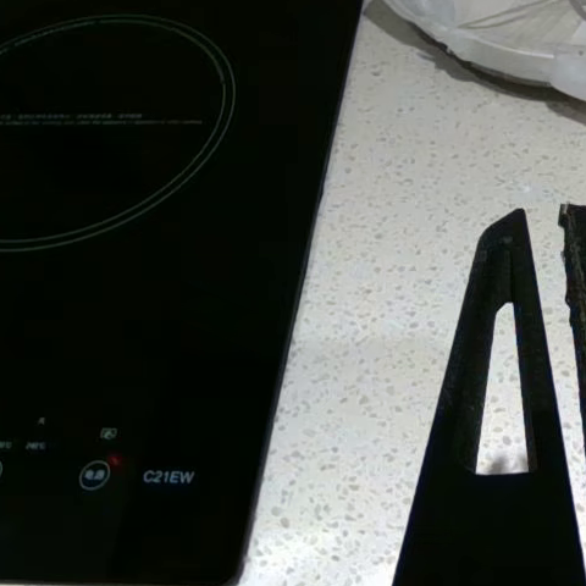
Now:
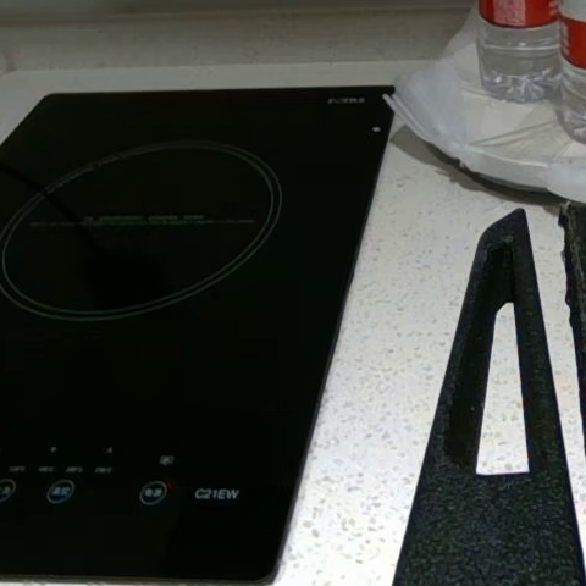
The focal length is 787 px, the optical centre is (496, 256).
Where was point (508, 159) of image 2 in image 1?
[505, 47]
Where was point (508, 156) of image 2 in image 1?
[505, 43]
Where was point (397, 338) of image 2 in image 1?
[375, 275]
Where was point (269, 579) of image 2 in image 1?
[233, 580]
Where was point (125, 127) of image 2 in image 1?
out of view
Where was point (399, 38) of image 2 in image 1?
out of view
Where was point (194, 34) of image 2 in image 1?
out of view
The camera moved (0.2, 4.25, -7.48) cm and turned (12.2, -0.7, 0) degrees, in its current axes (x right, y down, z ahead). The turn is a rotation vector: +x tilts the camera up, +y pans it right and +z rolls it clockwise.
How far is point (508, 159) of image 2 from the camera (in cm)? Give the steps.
In image 1: (505, 47)
Lens distortion: small
With the camera's turn undone = (505, 47) rotated by (-12.2, 0.7, 0) degrees = (514, 219)
Parallax in y = 219 - 159 = 60 px
Pixels from centre = 219 - 256 = -37 px
Depth = (focal length · move down - pixels from centre · move ahead) / parallax = (787 · 4.25 - (-37) · (-7.48)) / 60 = (3344.75 - 276.76) / 60 = 3067.99 / 60 = 51.1 cm
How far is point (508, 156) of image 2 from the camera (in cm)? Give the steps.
In image 1: (505, 43)
Lens distortion: small
With the camera's turn undone = (505, 43) rotated by (-12.2, 0.7, 0) degrees = (514, 216)
Parallax in y = 216 - 156 = 60 px
Pixels from centre = 216 - 256 = -40 px
Depth = (focal length · move down - pixels from centre · move ahead) / parallax = (787 · 4.25 - (-40) · (-7.48)) / 60 = (3344.75 - 299.2) / 60 = 3045.55 / 60 = 50.8 cm
